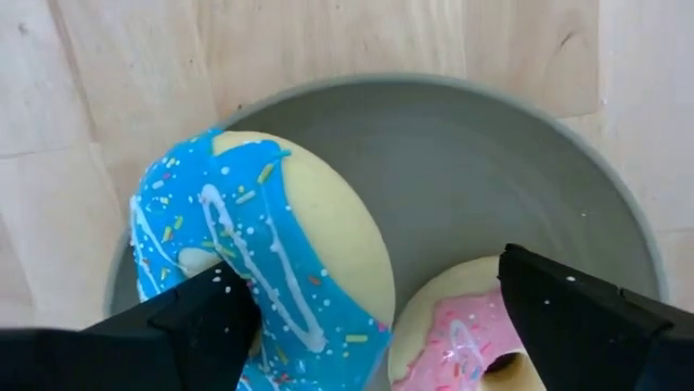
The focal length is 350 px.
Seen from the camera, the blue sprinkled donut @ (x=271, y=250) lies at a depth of 3.2 inches.
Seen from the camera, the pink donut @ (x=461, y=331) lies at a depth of 5.0 inches.
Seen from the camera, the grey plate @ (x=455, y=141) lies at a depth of 5.0 inches.
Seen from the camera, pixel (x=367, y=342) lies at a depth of 3.4 inches.
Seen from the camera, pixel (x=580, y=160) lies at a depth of 5.2 inches.
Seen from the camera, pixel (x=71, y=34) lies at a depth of 4.8 inches.
